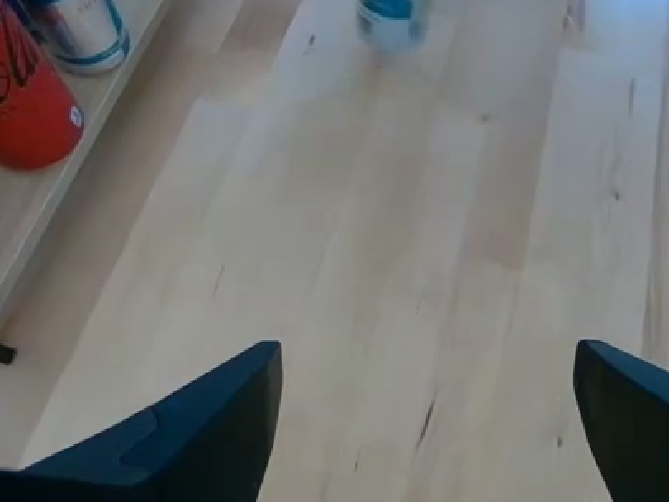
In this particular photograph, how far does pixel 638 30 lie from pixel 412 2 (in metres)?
0.227

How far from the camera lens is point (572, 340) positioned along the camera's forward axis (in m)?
0.364

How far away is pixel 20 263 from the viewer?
347mm

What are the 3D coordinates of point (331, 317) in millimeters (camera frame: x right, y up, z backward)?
(-2, -47, -372)

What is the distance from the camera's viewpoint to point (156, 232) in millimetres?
398

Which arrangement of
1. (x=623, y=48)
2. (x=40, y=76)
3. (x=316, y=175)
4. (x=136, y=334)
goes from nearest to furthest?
(x=40, y=76) < (x=136, y=334) < (x=316, y=175) < (x=623, y=48)

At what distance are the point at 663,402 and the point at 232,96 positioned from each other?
421mm

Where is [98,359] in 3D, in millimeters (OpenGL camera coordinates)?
(-156, -72, -363)

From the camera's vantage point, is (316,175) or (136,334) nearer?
(136,334)

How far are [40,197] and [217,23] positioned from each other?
21.8cm

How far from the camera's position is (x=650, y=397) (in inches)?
2.95

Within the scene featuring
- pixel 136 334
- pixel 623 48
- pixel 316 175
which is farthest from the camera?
pixel 623 48

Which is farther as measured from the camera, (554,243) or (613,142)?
(613,142)

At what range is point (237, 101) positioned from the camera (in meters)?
0.443

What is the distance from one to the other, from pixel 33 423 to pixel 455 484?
270 mm

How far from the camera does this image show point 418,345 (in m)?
0.364

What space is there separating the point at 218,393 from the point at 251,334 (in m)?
0.293

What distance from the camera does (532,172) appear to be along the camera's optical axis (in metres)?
0.417

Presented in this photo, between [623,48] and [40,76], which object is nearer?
[40,76]

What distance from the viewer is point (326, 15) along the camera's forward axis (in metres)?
0.480

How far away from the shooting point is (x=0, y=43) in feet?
0.935

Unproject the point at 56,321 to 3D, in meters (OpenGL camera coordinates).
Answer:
(-0.187, -0.048, -0.373)

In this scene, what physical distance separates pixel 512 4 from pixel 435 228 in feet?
0.805
